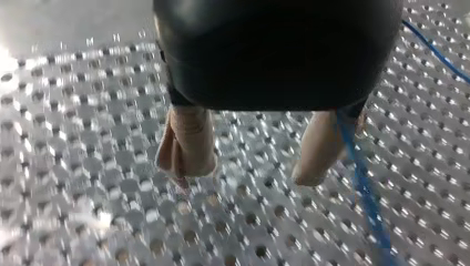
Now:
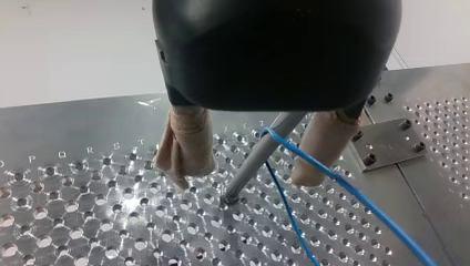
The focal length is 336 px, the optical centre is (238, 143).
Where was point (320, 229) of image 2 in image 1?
[452, 104]
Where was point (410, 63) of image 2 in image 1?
out of view
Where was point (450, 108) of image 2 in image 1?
out of view
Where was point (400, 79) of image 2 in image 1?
out of view
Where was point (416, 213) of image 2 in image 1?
out of view
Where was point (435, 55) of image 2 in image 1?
out of view
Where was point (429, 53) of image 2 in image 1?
out of view
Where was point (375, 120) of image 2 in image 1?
out of view
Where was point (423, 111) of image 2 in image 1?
out of view
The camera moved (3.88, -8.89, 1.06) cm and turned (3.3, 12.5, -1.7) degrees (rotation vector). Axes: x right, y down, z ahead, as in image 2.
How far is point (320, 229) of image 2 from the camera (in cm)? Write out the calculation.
Same point in image 1: (452, 104)
Lens distortion: small
Corrected for the turn = (452, 104) rotated by (-3.3, -12.5, 1.7) degrees = (360, 131)
Disparity in y = 131 - 229 = -98 px
Pixels from centre = 131 - 143 = -12 px
Depth = (focal length * move down - pixels from centre * move ahead) / disparity = (336 * (-8.89) - (-12) * 1.06) / (-98) = (-2987.04 - (-12.72)) / (-98) = -2974.32 / (-98) = 30.4 cm
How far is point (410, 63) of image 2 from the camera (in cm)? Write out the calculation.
Same point in image 1: out of view, so can't triangulate
Depth by eye ~ 156.8 cm
